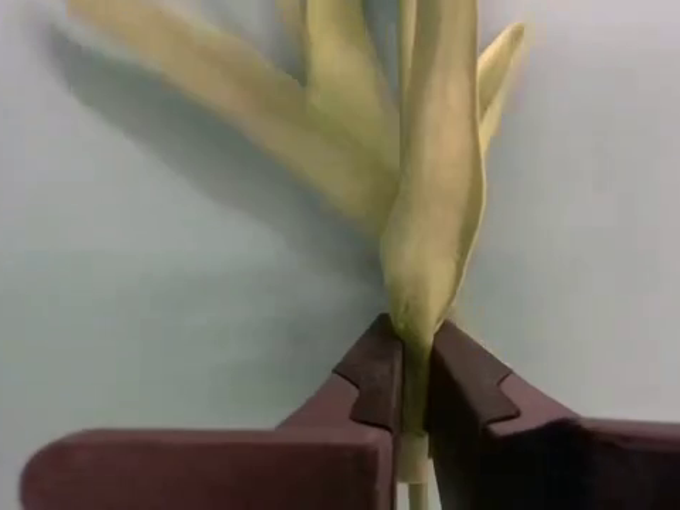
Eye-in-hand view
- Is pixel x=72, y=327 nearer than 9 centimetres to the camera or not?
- no
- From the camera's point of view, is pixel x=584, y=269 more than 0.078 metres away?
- yes
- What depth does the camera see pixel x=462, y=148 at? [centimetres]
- 10.2 centimetres
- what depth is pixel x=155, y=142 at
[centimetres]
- 12.0 centimetres
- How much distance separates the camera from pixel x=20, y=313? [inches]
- 4.6 inches
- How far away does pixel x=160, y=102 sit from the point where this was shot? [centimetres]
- 11.9 centimetres
